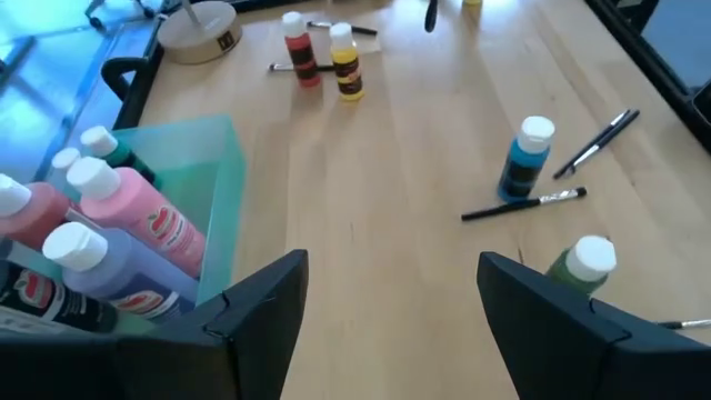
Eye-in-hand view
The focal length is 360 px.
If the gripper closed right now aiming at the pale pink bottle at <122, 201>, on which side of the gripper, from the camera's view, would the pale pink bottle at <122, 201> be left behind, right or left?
left
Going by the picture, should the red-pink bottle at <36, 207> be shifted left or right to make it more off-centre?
left
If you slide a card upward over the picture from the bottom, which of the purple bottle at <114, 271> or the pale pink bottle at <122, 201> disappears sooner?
the purple bottle
